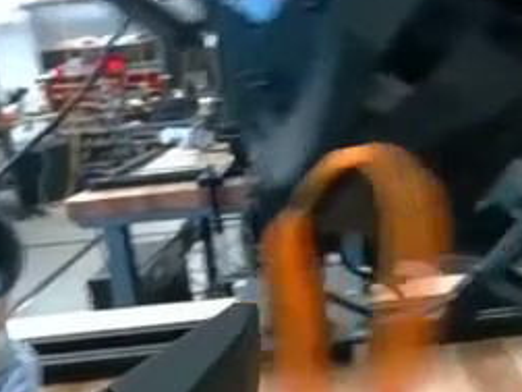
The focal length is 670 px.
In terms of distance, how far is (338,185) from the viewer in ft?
0.42

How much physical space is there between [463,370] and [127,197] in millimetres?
1155

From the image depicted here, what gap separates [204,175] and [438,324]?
1094 mm

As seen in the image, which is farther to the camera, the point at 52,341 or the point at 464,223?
the point at 52,341

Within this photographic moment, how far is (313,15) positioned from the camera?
0.17m

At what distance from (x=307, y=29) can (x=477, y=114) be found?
0.158 feet

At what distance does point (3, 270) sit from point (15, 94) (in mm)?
3857

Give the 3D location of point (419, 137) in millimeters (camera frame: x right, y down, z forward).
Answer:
(37, -14, 155)

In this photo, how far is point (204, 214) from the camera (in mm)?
1578

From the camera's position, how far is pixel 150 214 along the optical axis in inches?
62.33

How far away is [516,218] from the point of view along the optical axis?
187 mm

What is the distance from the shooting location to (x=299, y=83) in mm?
177

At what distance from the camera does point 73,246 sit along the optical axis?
3.45 metres

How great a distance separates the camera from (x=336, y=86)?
141mm

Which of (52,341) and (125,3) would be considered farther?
(52,341)

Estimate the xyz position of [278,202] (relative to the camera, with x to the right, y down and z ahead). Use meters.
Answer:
(0.004, 0.001, 0.128)

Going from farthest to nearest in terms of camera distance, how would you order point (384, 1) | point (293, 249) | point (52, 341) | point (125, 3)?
point (52, 341), point (125, 3), point (384, 1), point (293, 249)

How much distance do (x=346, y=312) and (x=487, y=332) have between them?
0.419 feet

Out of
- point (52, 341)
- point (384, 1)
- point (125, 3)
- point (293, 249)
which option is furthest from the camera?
point (52, 341)

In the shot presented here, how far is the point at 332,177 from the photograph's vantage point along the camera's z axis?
12.5 cm

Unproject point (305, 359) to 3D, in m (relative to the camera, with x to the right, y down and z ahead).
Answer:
(0.010, 0.035, 0.142)
